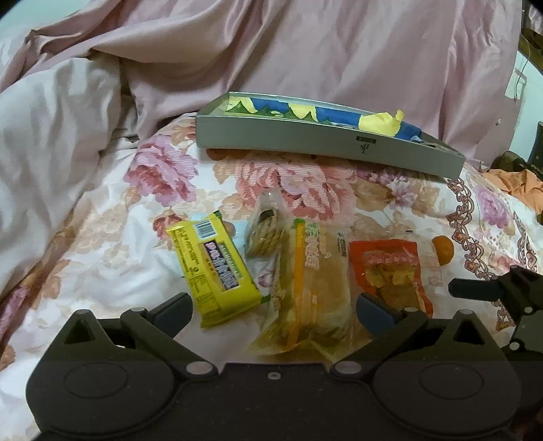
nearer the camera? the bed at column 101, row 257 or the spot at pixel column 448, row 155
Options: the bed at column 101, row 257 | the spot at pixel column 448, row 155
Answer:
the bed at column 101, row 257
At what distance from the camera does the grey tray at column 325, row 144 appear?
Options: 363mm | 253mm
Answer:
253mm
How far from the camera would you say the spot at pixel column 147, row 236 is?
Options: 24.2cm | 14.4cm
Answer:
24.2cm
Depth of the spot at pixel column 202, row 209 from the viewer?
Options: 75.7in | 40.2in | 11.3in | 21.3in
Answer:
11.3in
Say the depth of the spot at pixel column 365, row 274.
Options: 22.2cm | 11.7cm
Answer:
22.2cm
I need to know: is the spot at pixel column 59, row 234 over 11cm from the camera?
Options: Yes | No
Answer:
Yes
